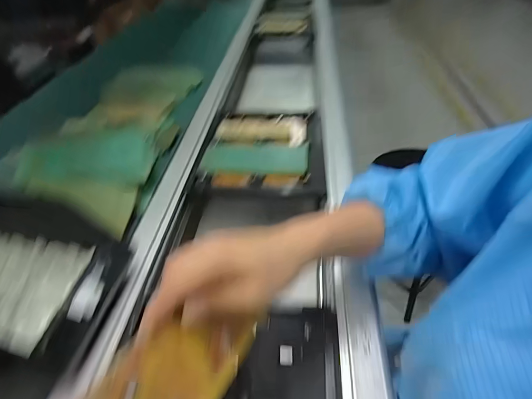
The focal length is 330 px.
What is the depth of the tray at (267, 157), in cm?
62.5
